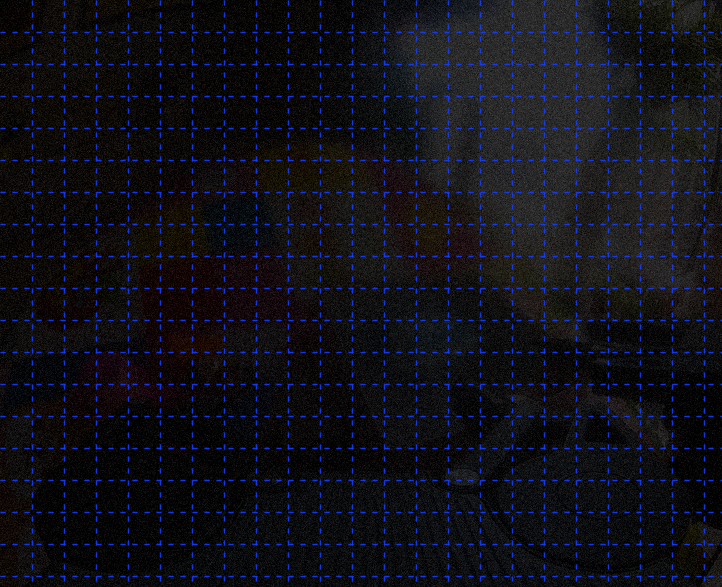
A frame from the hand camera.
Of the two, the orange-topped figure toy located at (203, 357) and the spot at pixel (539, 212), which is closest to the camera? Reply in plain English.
Measured from the camera, the closer of the orange-topped figure toy located at (203, 357) and the spot at pixel (539, 212) is the orange-topped figure toy located at (203, 357).
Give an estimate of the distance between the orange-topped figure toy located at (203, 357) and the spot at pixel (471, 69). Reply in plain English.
The estimated distance from the spot at pixel (471, 69) to the orange-topped figure toy located at (203, 357) is 2.93 m.
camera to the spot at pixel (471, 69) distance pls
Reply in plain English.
The spot at pixel (471, 69) is at a depth of 2.21 m.
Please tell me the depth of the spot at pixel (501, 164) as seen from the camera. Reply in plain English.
Looking through the camera, the spot at pixel (501, 164) is about 2.34 m away.
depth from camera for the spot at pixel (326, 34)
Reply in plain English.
The camera is separated from the spot at pixel (326, 34) by 0.66 m.
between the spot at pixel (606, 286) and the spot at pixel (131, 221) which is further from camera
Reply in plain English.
Of the spot at pixel (606, 286) and the spot at pixel (131, 221), the one with the larger depth is the spot at pixel (606, 286).
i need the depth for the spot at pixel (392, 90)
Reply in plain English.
From the viewpoint of this photo, the spot at pixel (392, 90) is 1.31 m away.
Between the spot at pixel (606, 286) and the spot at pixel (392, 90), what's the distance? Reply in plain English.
distance from the spot at pixel (606, 286) to the spot at pixel (392, 90) is roughly 1.45 m
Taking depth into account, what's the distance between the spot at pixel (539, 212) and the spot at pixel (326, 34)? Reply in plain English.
Straight-line distance, the spot at pixel (539, 212) to the spot at pixel (326, 34): 1.95 m.
